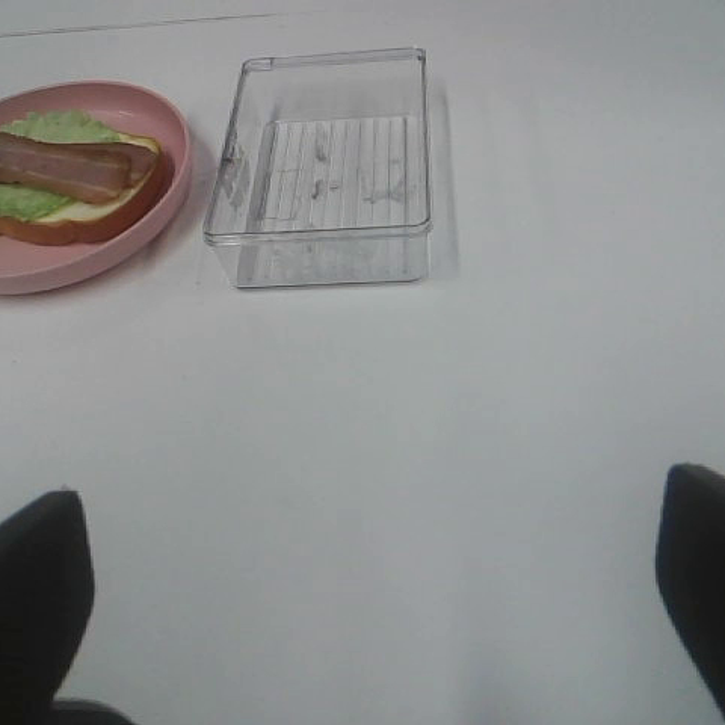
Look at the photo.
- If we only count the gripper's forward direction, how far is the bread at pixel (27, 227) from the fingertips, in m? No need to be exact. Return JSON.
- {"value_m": 0.39}
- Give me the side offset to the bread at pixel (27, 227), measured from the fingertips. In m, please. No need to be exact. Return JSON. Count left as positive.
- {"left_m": 0.21}
